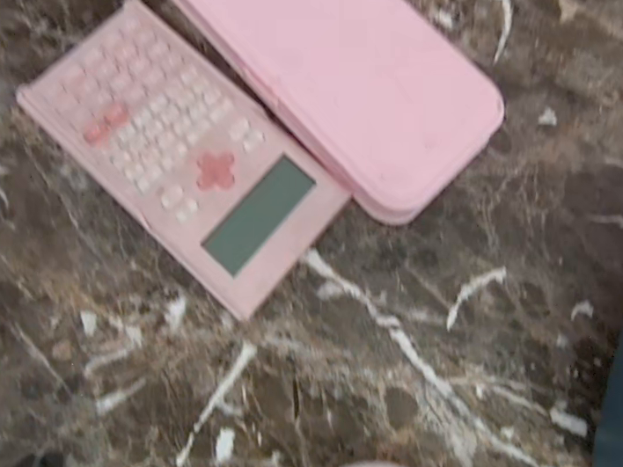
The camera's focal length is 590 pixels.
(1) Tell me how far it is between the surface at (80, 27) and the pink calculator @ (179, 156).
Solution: Roughly 104 mm in a straight line.
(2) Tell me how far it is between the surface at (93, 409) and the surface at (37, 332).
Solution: Roughly 43 mm in a straight line.
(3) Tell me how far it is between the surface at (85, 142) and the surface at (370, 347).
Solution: Roughly 169 mm in a straight line.
